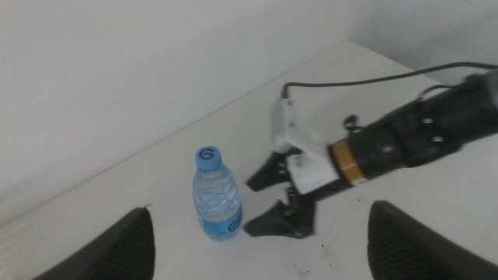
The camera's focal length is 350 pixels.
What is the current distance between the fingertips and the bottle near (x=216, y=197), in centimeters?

34.8

